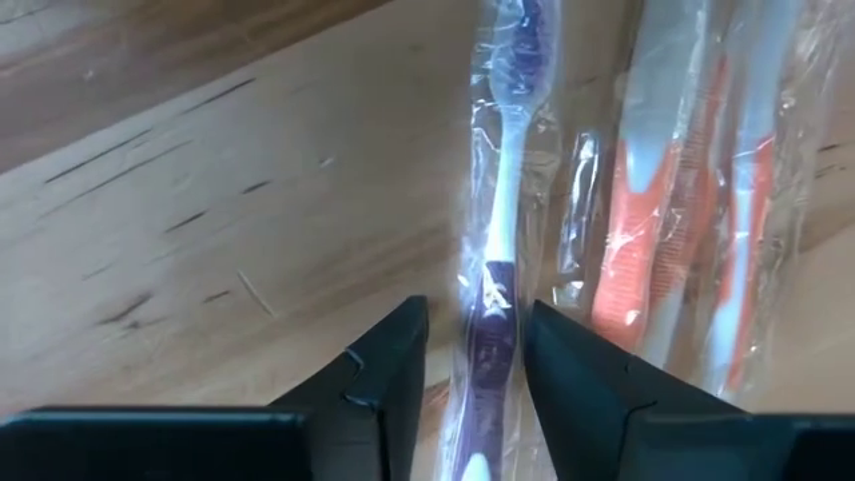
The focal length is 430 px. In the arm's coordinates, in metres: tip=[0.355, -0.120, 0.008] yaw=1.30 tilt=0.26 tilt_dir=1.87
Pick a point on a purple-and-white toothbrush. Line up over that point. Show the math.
Purple-and-white toothbrush: at (501, 201)
Spot straight below the gripper: (470, 319)
Error right in the picture ≈ 0.005 m
Error up in the picture ≈ 0.030 m
Picture right, in the arm's axes = (cos(yaw), sin(yaw)) = (cos(1.30), sin(1.30)) = (0.267, 0.964)
Picture up, in the arm's axes = (-sin(yaw), cos(yaw)) = (-0.964, 0.267)
Move = error right × picture right + error up × picture up = 0.005 × (0.267, 0.964) + 0.030 × (-0.964, 0.267) = (-0.028, 0.013) m
New position = tip + move = (0.355, -0.120) + (-0.028, 0.013) = (0.327, -0.107) m
Distance to move = √((-0.028)² + 0.013²) = 0.031 m
Lined up already (within 0.02 m)? 0.031 ≥ 0.02, so no
